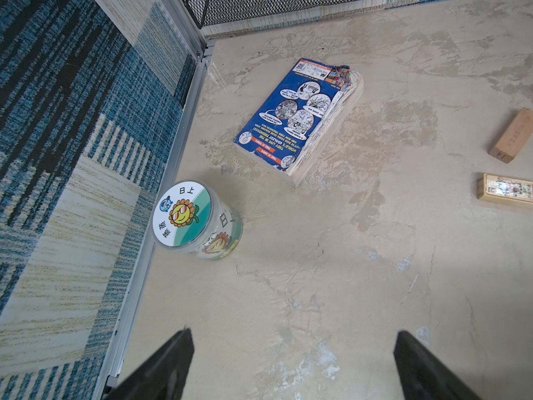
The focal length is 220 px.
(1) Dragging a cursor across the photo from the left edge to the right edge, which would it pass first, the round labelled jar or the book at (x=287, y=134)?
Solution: the round labelled jar
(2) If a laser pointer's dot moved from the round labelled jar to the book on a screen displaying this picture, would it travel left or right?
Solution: right
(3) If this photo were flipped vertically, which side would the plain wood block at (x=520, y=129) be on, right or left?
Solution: right
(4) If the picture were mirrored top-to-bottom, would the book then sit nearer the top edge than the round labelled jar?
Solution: no
